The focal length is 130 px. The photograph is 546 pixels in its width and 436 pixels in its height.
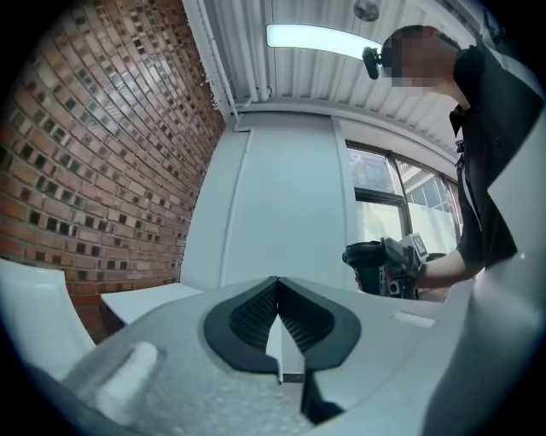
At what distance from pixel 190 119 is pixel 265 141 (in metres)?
0.711

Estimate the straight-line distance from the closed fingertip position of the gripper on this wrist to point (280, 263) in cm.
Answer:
80.4

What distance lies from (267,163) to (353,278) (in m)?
1.159

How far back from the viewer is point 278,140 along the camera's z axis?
3.900ft

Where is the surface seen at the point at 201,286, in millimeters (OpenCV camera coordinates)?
(-554, 548, 830)

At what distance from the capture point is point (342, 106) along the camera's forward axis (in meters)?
1.191

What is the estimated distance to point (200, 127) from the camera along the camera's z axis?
902 mm

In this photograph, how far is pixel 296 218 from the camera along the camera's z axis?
94.8 cm

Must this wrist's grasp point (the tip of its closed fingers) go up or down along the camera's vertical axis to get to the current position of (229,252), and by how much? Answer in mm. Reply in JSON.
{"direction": "down", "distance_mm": 226}

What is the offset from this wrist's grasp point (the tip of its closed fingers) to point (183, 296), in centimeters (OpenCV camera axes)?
(-54.7, 43.6, 48.6)

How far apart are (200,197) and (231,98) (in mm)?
1077

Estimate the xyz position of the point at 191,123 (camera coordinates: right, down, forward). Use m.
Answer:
(-0.658, -0.729, 0.788)

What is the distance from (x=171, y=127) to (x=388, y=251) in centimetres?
117.1

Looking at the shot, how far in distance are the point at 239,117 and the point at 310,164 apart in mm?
1055

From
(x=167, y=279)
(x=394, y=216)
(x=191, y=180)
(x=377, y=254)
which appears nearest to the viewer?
(x=377, y=254)

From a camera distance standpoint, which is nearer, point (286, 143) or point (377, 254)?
point (377, 254)

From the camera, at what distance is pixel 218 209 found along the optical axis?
1.009 metres

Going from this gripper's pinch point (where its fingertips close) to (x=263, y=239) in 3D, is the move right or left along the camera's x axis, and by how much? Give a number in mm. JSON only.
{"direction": "left", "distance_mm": 90}

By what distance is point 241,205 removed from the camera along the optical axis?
1004 mm

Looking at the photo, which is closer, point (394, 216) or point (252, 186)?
point (252, 186)

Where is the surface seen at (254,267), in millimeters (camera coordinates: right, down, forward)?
(-140, 374, 861)

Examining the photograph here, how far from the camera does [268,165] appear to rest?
1.102 metres

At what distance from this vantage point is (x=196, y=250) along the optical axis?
91.7 centimetres

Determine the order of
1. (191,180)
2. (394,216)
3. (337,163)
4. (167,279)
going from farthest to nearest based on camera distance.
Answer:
1. (394,216)
2. (337,163)
3. (191,180)
4. (167,279)

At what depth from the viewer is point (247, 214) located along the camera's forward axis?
3.215 feet

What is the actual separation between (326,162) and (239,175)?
791mm
